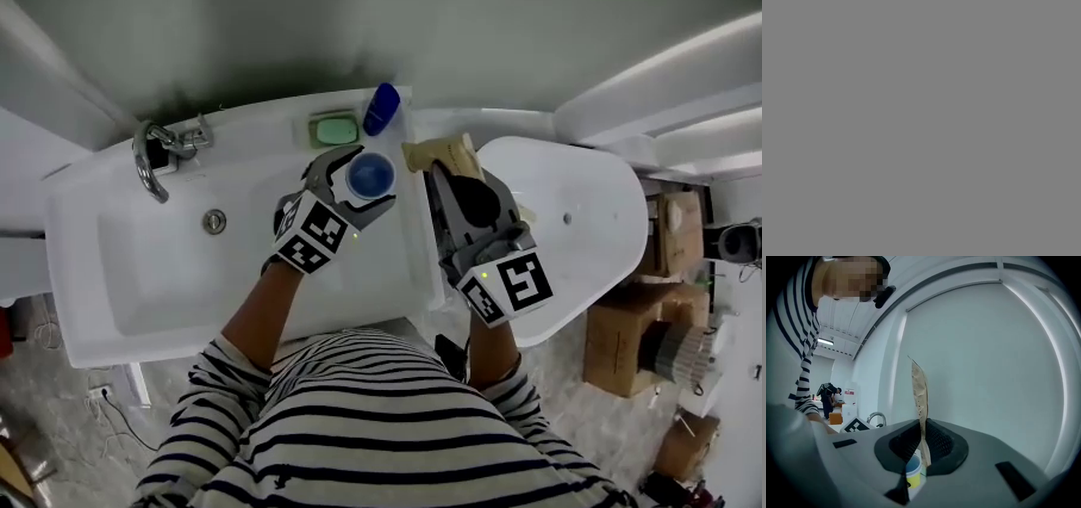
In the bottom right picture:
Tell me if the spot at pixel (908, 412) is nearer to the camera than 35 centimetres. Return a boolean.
false
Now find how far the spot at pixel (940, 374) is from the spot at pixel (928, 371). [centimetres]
approx. 10.1 centimetres
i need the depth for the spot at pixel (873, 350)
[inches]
approx. 40.5 inches
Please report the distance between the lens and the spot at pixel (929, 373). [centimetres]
approx. 57.9 centimetres
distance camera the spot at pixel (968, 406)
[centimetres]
approx. 39.9 centimetres
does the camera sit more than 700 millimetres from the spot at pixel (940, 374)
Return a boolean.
false
